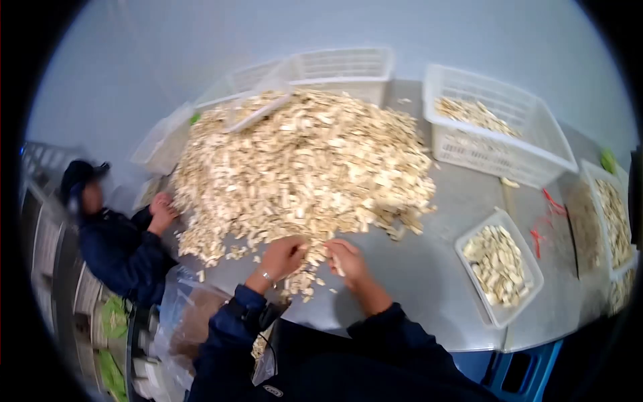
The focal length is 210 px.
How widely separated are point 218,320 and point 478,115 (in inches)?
37.18

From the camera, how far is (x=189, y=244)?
601mm

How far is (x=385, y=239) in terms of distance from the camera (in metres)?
0.491

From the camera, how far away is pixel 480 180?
52.3 cm

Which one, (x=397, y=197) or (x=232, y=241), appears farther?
(x=232, y=241)

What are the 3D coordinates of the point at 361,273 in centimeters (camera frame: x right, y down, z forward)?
(5.6, 14.5, 37.6)

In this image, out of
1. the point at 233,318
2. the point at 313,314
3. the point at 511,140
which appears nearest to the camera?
the point at 233,318

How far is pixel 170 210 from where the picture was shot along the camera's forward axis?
0.683m

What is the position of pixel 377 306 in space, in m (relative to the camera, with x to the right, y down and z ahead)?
(0.087, 0.206, 0.349)

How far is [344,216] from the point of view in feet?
1.737

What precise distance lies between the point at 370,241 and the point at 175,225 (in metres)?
0.850

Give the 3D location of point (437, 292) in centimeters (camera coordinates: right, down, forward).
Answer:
(23.7, 21.2, 38.5)

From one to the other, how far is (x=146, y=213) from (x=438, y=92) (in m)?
1.501

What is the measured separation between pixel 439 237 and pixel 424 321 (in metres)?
0.207

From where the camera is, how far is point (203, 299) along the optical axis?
642 millimetres

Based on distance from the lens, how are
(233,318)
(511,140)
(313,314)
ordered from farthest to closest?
(511,140), (313,314), (233,318)

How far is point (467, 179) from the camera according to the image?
21.00 inches

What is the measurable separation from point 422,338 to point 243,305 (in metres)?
0.351

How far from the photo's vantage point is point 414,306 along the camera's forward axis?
0.389m

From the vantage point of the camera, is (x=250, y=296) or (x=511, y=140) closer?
(x=250, y=296)

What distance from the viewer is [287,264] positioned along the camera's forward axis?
0.407 metres

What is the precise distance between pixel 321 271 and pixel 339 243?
9.6cm

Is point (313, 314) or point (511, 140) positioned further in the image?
point (511, 140)
